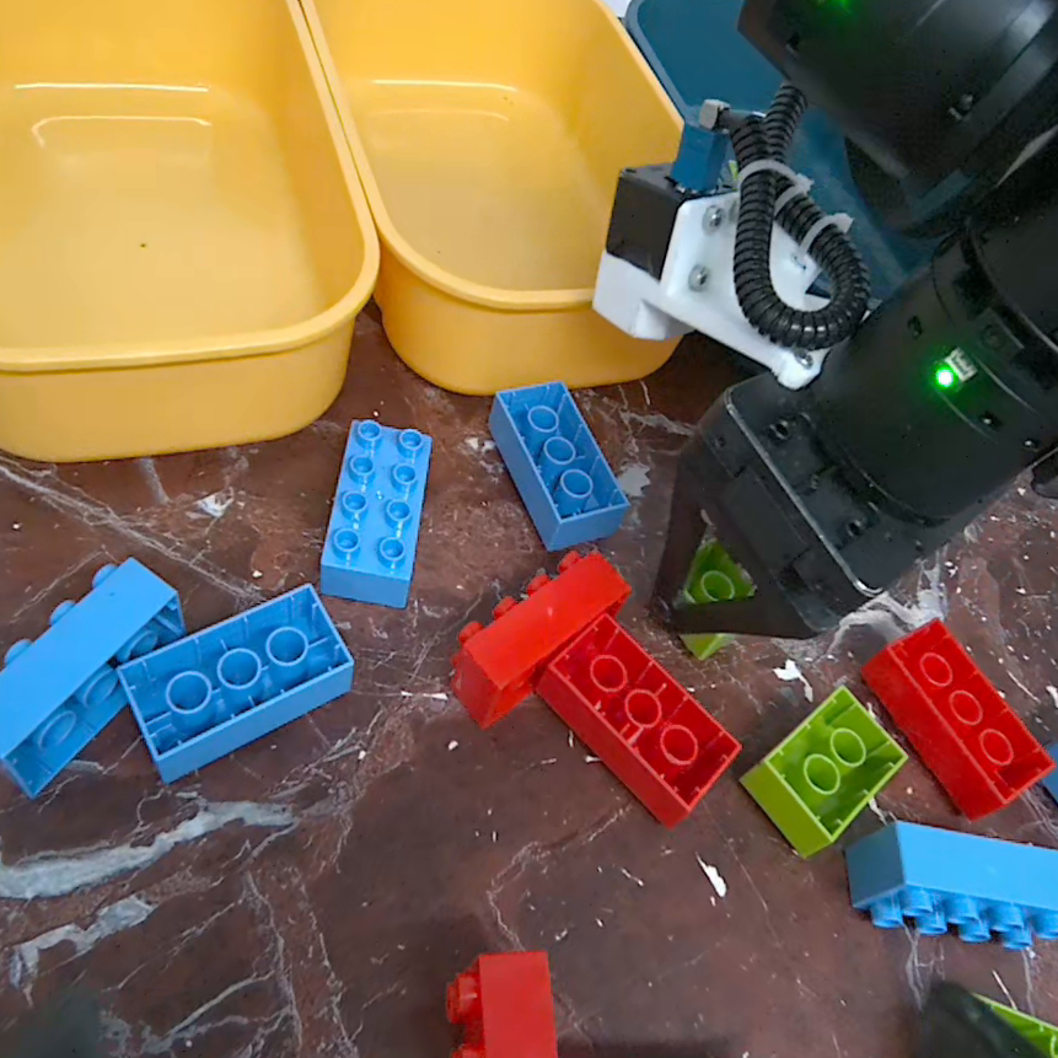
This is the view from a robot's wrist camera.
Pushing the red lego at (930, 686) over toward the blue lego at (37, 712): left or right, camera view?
left
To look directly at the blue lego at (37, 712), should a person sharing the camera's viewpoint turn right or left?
left
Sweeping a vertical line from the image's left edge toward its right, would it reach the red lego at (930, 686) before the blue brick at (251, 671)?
no
